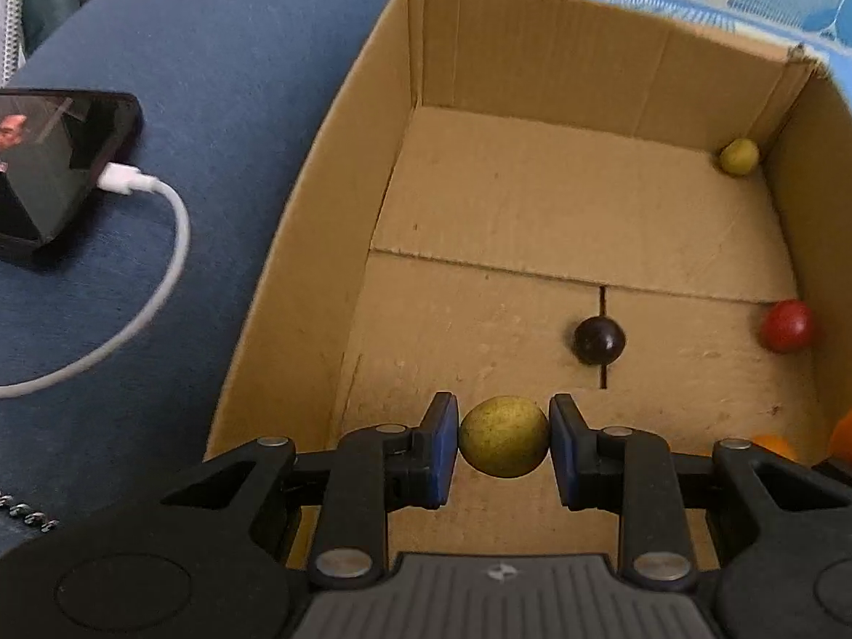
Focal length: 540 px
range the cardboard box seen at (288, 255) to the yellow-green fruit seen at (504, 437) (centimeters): 11
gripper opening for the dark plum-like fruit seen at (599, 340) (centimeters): 3
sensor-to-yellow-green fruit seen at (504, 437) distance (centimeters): 13
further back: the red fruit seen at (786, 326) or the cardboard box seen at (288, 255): red fruit
